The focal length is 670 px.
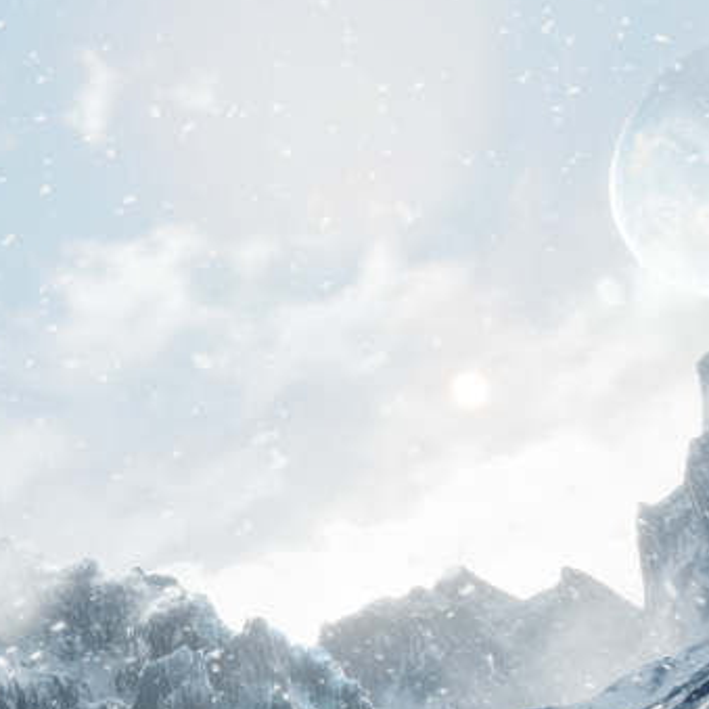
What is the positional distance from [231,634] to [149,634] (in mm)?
5640

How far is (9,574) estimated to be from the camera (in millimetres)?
48735

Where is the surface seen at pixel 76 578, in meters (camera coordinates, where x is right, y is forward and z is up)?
(-18.63, 50.04, -14.66)

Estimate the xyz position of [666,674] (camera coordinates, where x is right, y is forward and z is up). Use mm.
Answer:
(28902, 63491, -28605)

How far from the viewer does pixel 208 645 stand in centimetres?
4316

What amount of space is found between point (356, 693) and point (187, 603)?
11.9 meters

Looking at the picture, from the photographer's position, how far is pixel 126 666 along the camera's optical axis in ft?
143

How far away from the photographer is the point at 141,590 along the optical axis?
49.3 metres

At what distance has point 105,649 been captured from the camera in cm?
4567

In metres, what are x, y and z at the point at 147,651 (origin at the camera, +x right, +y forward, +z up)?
(-11.96, 43.76, -17.09)

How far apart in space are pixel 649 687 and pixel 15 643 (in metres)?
52.1

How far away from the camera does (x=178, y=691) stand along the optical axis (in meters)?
39.3

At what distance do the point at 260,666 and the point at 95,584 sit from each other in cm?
1459

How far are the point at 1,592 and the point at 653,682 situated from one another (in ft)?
178

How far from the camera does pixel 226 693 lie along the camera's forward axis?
131 feet

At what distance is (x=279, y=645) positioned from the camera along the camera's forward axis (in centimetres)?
4318

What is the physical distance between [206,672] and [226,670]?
114 centimetres

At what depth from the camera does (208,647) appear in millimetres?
43046
